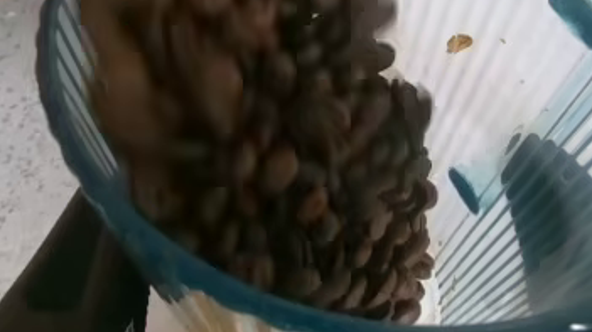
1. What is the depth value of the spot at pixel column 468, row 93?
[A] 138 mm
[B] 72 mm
A
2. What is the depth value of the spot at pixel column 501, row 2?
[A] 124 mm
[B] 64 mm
A
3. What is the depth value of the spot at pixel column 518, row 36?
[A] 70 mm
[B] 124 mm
B
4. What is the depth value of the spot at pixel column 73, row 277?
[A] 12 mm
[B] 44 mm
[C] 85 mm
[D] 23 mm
C
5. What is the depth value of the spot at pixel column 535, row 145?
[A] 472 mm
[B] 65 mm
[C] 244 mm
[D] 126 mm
D
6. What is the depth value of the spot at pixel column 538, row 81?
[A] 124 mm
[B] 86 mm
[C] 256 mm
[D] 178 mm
A
